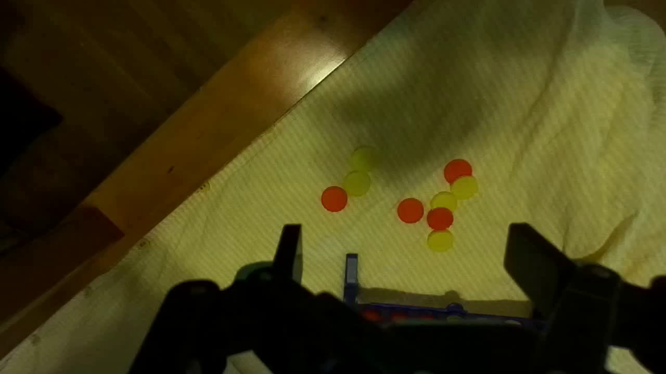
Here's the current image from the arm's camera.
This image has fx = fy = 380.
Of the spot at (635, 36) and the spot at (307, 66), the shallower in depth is the spot at (307, 66).
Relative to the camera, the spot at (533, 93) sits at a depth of forty centimetres.
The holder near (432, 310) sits forty-seven centimetres from the camera.
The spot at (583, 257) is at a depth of forty-six centimetres.
